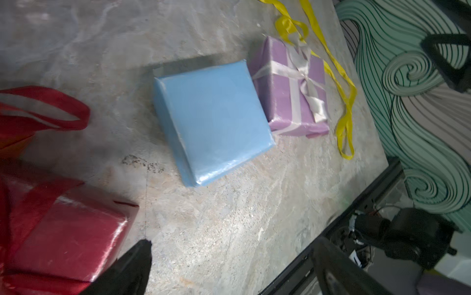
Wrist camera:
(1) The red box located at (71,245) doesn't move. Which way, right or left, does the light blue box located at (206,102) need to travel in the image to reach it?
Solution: left
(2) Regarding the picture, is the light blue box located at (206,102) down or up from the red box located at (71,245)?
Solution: up
